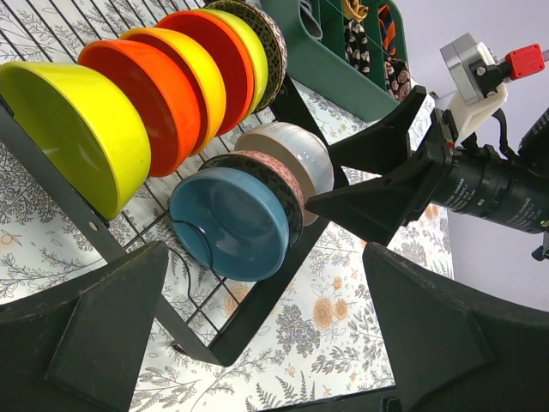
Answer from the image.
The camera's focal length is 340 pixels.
Please compute the straight-line distance between the spot at (399,344) and the lime-yellow bowl near (77,130).
23.8 cm or so.
When you look at this photo, can you tell me which of the two, the spot at (399,344) or the lime-yellow bowl near (77,130), is positioned farther away from the camera that took it?
The lime-yellow bowl near (77,130) is the more distant one.
Work out how far the spot at (363,186) is from the spot at (323,17).
Approximately 37.9 cm.
I'd like the distance from the camera to the spot at (110,190).
Depth: 23.1 cm.
Out of the spot at (363,186) and the spot at (332,108), which is closer in?
The spot at (363,186) is in front.
Which has more distance from the camera: the spot at (477,372) or the spot at (328,228)?
It would be the spot at (328,228).
What's the camera's distance to the spot at (323,17)?
The depth is 52.9 cm.
